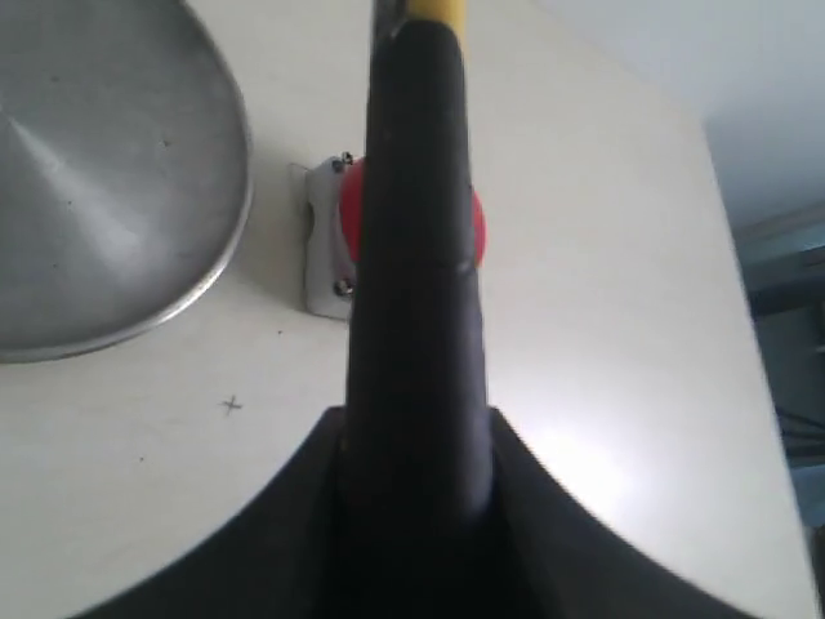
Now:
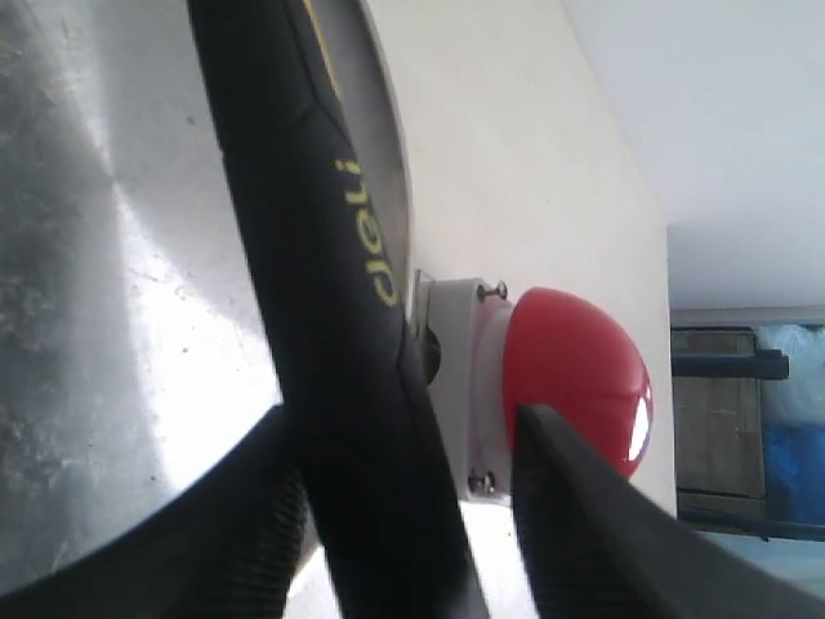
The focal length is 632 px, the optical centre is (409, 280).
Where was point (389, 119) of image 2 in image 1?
[209, 58]
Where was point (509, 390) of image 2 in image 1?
[346, 217]
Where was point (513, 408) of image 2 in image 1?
[350, 227]
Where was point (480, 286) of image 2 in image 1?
[334, 161]
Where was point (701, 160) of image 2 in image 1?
[685, 45]
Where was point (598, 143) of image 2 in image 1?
[546, 59]
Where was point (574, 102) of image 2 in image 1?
[494, 29]
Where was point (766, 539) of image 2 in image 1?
out of view
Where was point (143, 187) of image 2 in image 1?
[26, 120]
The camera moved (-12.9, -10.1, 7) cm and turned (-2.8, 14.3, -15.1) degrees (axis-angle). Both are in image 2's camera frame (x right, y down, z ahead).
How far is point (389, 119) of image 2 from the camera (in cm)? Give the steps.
Match in image 1: (209, 58)
Lens distortion: small
Corrected for the turn = (209, 58) rotated by (2.8, -14.3, 15.1) degrees = (94, -77)
Parallax in x = 94 - 389 = -295 px
Pixels from centre = 94 - 409 = -315 px
Depth = (focal length × move right - pixels from centre × move ahead) / parallax = (632 × (-12.9) - (-315) × 7) / (-295) = (-8152.8 - (-2205)) / (-295) = -5947.8 / (-295) = 20.2 cm
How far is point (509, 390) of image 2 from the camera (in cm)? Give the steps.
Match in image 1: (346, 217)
Lens distortion: small
Corrected for the turn = (346, 217) rotated by (2.8, -14.3, 15.1) degrees = (205, 145)
Parallax in x = 205 - 509 = -304 px
Pixels from centre = 205 - 409 = -204 px
Depth = (focal length × move right - pixels from centre × move ahead) / parallax = (632 × (-12.9) - (-204) × 7) / (-304) = (-8152.8 - (-1428)) / (-304) = -6724.8 / (-304) = 22.1 cm
